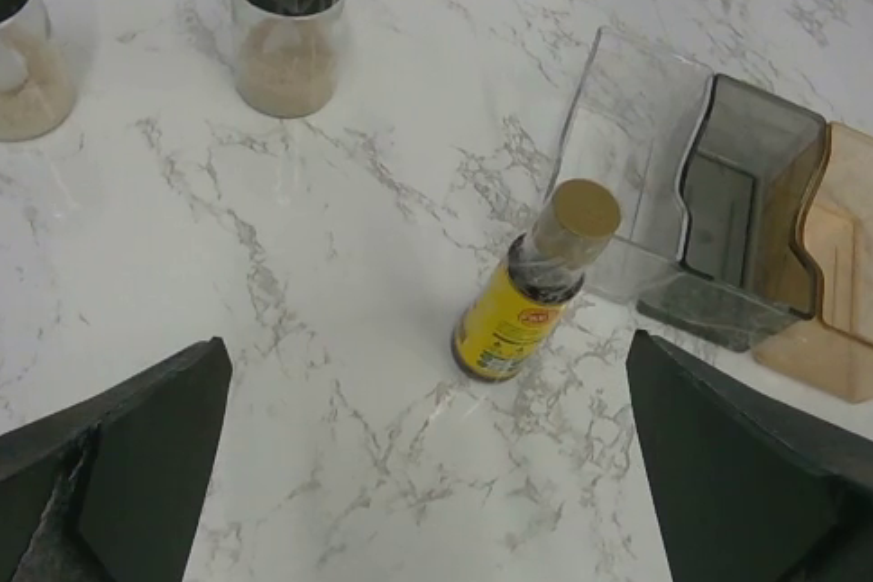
The real-world width of the tall bottle at (x=523, y=300) is close to 3 cm.
The tall bottle at (x=523, y=300) sits 31 cm from the camera.
